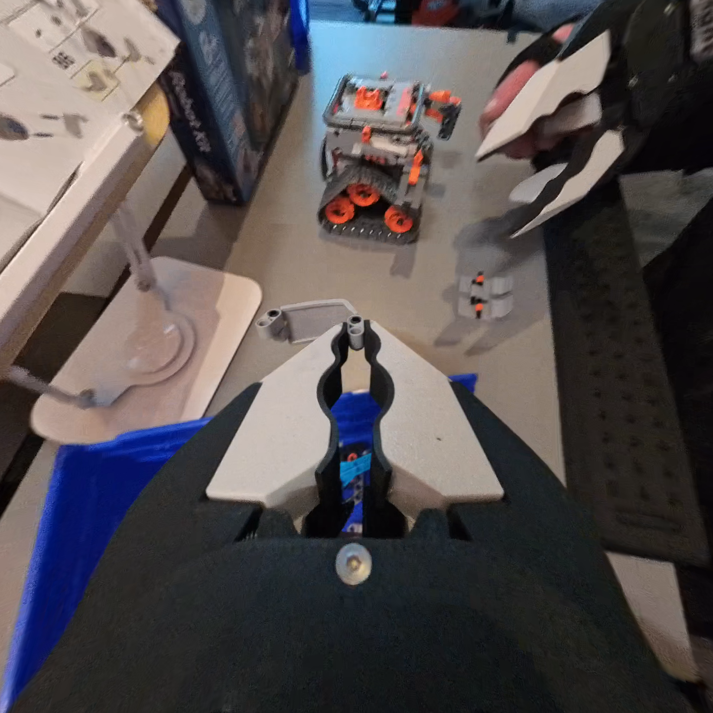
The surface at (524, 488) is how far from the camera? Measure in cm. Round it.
Approx. 6 centimeters
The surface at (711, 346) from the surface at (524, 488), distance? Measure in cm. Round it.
Approx. 35 centimeters
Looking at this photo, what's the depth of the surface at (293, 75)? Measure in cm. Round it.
Approx. 51 centimeters
